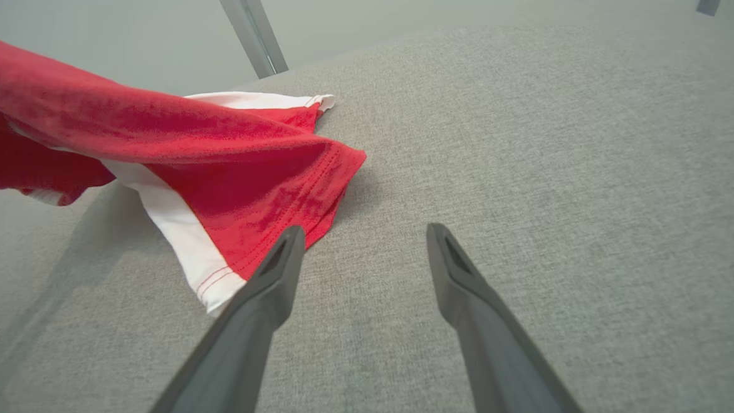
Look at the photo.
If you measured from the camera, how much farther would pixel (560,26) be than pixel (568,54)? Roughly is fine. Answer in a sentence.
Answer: The front-to-back separation from pixel (568,54) back to pixel (560,26) is 40 millimeters.
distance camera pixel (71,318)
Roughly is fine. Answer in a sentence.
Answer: Pixel (71,318) has a depth from the camera of 173 millimeters.
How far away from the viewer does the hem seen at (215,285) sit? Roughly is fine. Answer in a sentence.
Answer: Measured from the camera, the hem seen at (215,285) is 152 millimeters away.
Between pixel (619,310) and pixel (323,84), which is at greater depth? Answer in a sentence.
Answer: Seen from the camera, of pixel (619,310) and pixel (323,84) the further one is pixel (323,84).
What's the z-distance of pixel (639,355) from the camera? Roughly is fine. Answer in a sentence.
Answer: From the viewpoint of this photo, pixel (639,355) is 109 millimeters away.
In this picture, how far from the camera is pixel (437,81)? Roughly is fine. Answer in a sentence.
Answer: Looking through the camera, pixel (437,81) is about 252 millimeters away.
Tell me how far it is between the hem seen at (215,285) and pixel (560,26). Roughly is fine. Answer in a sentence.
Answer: The actual distance between the hem seen at (215,285) and pixel (560,26) is close to 347 millimeters.
